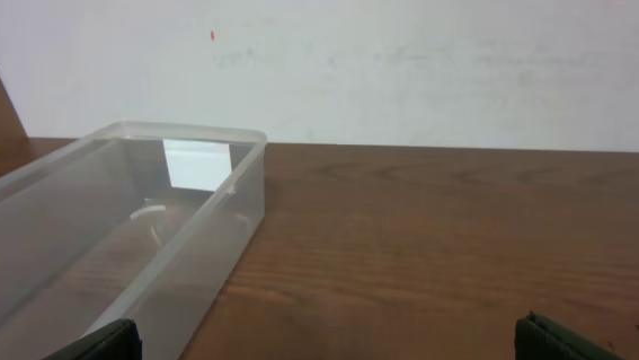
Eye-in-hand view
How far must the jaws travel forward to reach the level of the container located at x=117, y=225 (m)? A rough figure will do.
About 0.28 m along the axis.
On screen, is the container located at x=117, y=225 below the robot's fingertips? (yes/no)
No.
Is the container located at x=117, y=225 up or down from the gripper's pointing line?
Shift down.
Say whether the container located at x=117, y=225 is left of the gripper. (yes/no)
Yes.
